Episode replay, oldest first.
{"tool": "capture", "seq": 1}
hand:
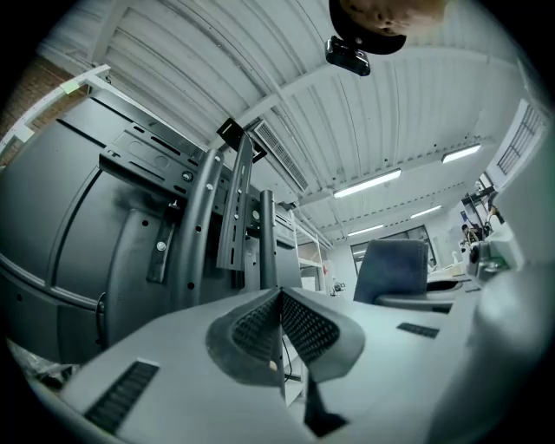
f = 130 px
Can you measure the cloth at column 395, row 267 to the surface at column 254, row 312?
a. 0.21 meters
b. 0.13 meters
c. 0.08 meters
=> b. 0.13 meters
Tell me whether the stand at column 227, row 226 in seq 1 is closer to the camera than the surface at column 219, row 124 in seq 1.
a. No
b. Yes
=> b. Yes
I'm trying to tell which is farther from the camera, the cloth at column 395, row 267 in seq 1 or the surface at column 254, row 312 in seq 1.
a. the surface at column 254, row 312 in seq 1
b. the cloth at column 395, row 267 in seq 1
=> b. the cloth at column 395, row 267 in seq 1
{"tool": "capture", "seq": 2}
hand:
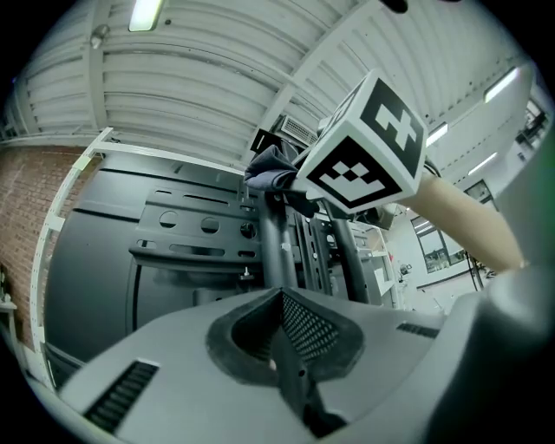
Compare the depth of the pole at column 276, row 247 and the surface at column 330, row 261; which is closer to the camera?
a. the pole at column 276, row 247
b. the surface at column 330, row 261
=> a. the pole at column 276, row 247
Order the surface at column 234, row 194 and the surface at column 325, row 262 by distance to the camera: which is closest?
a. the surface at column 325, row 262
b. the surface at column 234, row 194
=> a. the surface at column 325, row 262
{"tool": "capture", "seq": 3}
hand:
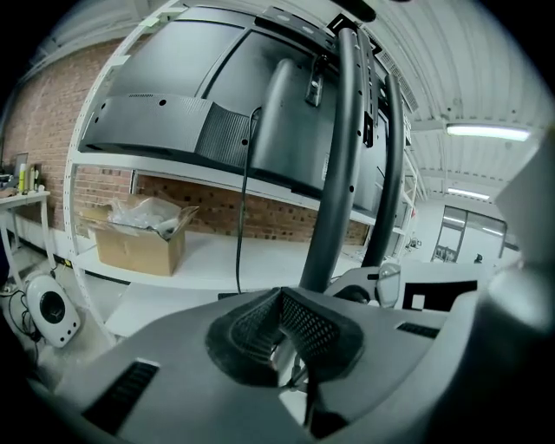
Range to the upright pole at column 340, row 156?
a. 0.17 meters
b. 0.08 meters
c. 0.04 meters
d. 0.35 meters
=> a. 0.17 meters
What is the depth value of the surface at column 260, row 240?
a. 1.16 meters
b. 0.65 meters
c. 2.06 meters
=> a. 1.16 meters
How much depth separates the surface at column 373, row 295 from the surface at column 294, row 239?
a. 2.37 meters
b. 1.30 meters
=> b. 1.30 meters
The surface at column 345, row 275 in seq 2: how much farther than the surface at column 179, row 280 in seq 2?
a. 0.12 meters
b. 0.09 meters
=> b. 0.09 meters
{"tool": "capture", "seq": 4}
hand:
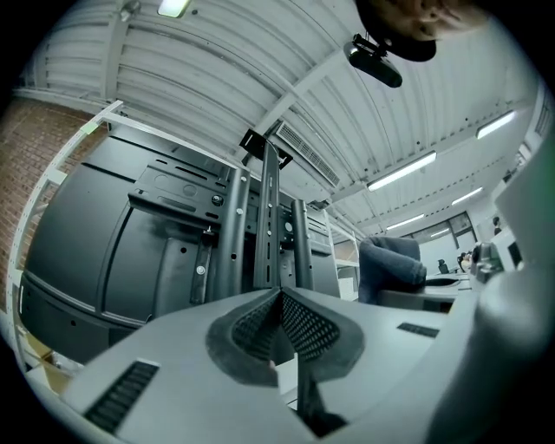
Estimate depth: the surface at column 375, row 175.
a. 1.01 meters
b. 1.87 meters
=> b. 1.87 meters
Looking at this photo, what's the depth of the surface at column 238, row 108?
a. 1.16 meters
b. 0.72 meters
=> a. 1.16 meters
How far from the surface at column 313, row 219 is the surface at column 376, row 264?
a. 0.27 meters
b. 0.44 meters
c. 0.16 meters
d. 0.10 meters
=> b. 0.44 meters
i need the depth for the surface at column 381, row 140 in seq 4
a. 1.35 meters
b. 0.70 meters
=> a. 1.35 meters
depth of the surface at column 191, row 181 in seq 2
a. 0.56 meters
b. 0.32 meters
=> b. 0.32 meters
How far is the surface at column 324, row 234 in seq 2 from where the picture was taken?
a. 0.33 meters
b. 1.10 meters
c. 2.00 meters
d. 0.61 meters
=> a. 0.33 meters
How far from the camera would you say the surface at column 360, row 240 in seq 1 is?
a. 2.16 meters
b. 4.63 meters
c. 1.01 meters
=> b. 4.63 meters
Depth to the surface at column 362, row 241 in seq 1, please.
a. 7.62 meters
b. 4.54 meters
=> b. 4.54 meters
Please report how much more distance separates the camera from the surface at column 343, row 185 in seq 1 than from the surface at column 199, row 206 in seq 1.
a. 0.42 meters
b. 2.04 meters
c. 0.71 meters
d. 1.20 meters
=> b. 2.04 meters
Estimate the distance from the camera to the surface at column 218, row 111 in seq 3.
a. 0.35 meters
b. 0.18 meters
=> b. 0.18 meters
